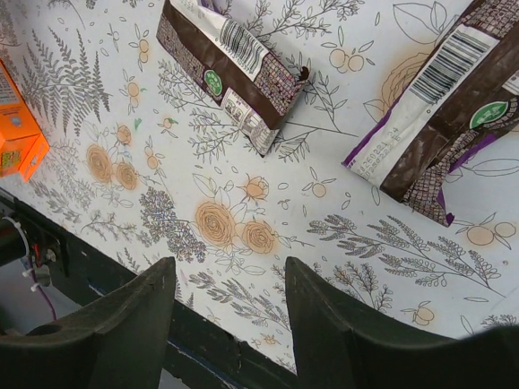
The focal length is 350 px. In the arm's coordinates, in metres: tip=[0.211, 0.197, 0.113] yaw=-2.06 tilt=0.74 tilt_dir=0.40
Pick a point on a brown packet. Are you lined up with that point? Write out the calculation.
Brown packet: at (227, 62)
Where the gripper would land if lowered vertically: (323, 195)
Gap right in the image ≈ -0.059 m
Gap up in the image ≈ 0.077 m
Image right, in the arm's axes = (cos(yaw), sin(yaw)) = (cos(-2.06), sin(-2.06)) = (-0.470, -0.883)
Image up, in the arm's axes = (-sin(yaw), cos(yaw)) = (0.883, -0.470)
Move = gap right * image right + gap up * image up = -0.059 * (-0.470, -0.883) + 0.077 * (0.883, -0.470) = (0.096, 0.016) m
Goal = tip + move = (0.211, 0.197) + (0.096, 0.016) = (0.307, 0.213) m
Length of the move = sqrt(0.096^2 + 0.016^2) = 0.097 m
Lined up (within 0.02 m)? 0.097 >= 0.02, so no
